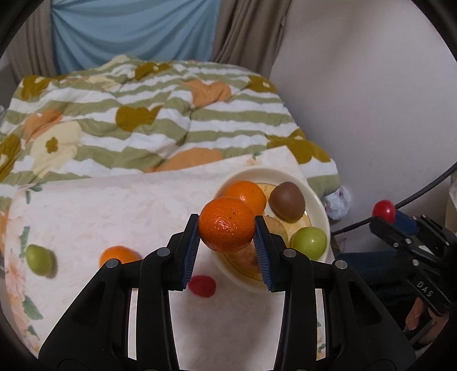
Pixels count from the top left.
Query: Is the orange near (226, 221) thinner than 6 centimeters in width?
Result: yes
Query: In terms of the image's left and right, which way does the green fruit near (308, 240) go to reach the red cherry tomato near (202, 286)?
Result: left
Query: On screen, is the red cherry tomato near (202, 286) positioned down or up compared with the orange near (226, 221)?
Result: down
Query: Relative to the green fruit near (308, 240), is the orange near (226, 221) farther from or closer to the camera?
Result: closer
